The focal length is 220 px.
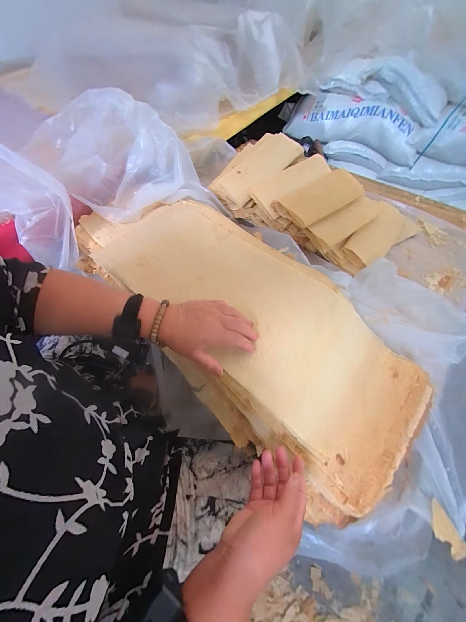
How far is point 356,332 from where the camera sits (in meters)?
0.44

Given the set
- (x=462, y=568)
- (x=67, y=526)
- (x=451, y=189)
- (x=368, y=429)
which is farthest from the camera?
(x=451, y=189)

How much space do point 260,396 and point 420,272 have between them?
0.61 metres

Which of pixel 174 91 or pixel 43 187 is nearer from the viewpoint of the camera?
pixel 43 187

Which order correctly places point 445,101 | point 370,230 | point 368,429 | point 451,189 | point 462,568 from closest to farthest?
point 368,429, point 370,230, point 462,568, point 445,101, point 451,189

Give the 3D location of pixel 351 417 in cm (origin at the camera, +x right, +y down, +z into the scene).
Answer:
(20.7, 18.4, 38.0)

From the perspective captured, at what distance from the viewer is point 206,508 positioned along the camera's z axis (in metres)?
0.35

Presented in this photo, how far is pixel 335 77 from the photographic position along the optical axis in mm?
1051

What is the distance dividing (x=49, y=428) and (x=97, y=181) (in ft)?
2.10

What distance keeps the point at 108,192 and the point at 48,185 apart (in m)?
0.14

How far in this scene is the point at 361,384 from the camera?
0.40 m

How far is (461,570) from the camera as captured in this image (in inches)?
26.35

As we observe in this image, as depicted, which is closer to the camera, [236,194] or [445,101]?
[236,194]

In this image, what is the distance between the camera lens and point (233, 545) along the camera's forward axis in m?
0.24

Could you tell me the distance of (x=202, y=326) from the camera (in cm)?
33.4

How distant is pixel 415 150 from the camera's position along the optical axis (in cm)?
105.0

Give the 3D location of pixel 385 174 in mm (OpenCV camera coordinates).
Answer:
(827, -744, 1187)

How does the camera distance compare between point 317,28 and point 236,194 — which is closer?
point 236,194

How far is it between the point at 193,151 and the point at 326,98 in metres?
0.96

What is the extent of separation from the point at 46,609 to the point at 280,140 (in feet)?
2.98

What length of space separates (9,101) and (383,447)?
6.075 feet

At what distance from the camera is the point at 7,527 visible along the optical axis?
136 millimetres

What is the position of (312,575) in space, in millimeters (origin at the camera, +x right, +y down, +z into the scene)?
(243, 808, 668)
